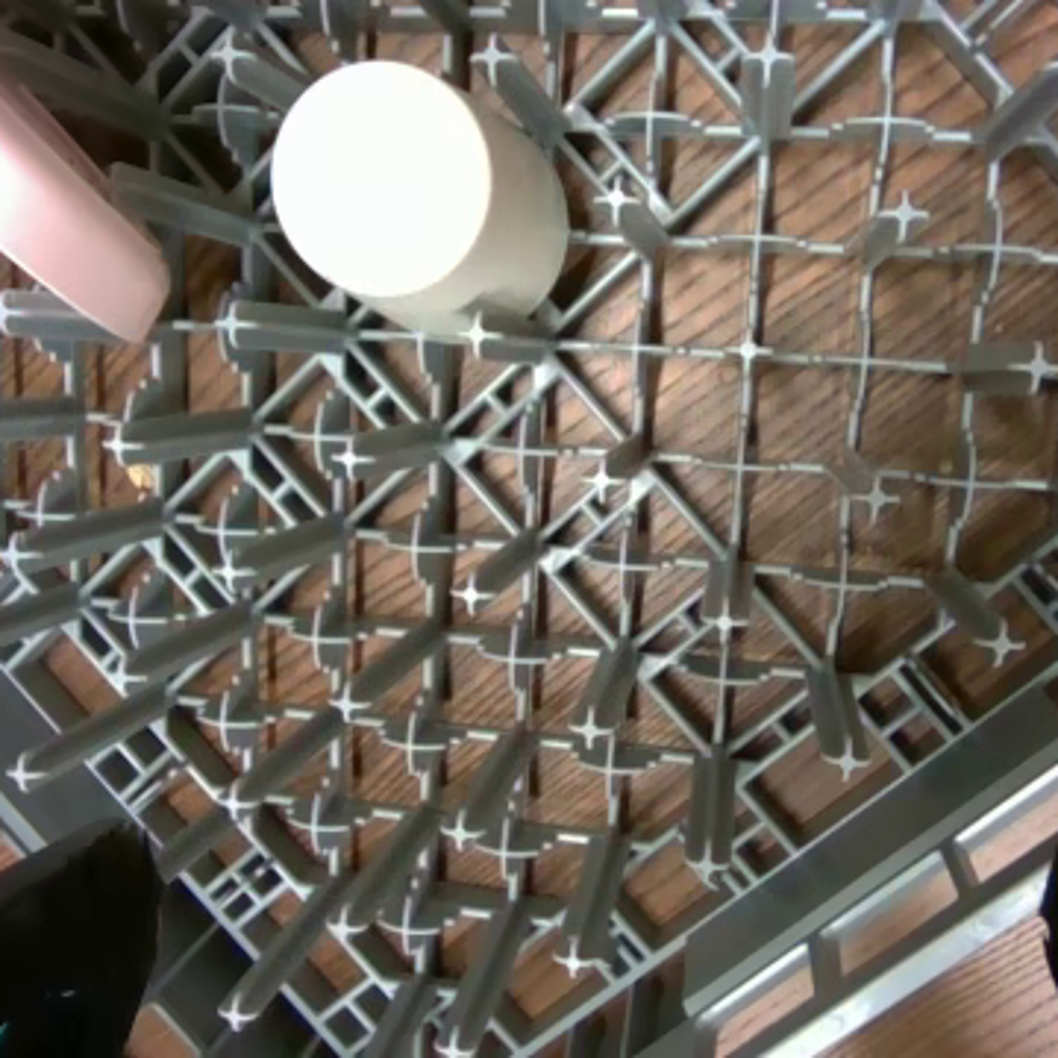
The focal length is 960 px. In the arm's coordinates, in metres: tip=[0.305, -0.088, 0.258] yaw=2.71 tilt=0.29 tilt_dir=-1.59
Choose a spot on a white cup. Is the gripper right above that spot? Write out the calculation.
White cup: pixel (415, 189)
Spot straight below the gripper: (690, 510)
Error right in the picture ≈ -0.066 m
Error up in the picture ≈ 0.094 m
Picture right, in the arm's axes = (cos(yaw), sin(yaw)) = (cos(2.71), sin(2.71)) = (-0.908, 0.418)
Picture up, in the arm's axes = (-sin(yaw), cos(yaw)) = (-0.418, -0.908)
Move = error right · picture right + error up · picture up = -0.066 · (-0.908, 0.418) + 0.094 · (-0.418, -0.908) = (0.021, -0.113) m
Goal = tip + move = (0.305, -0.088) + (0.021, -0.113) = (0.326, -0.201) m
Distance to move = √(0.021² + (-0.113)²) = 0.115 m
Lined up (within 0.02 m)? 0.115 ≥ 0.02, so no
